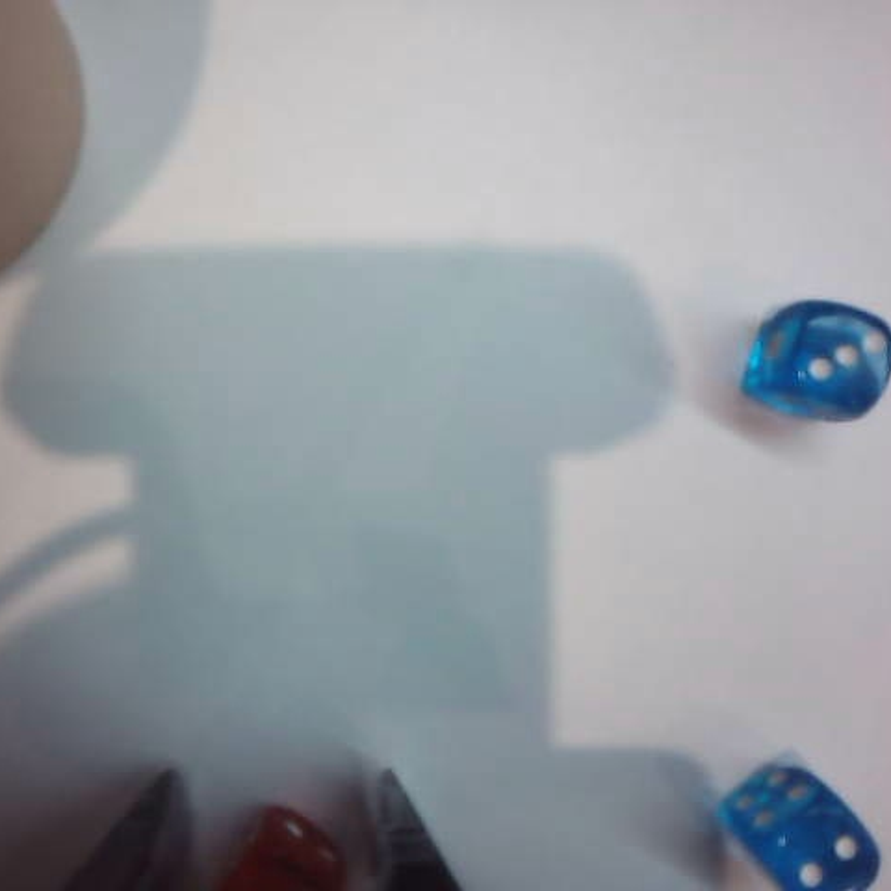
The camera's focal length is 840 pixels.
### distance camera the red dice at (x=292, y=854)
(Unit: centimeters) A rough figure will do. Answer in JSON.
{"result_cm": 10}

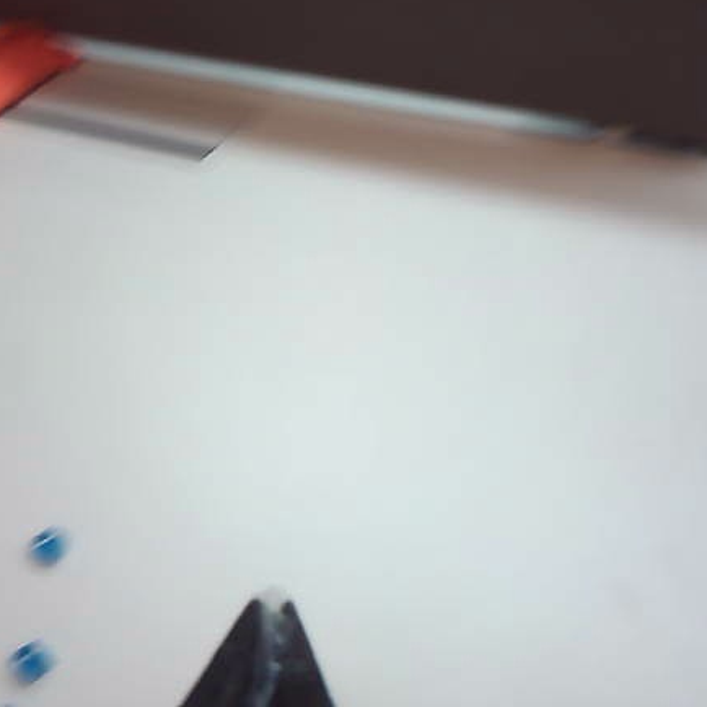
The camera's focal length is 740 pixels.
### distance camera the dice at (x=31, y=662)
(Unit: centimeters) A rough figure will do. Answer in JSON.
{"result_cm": 33}

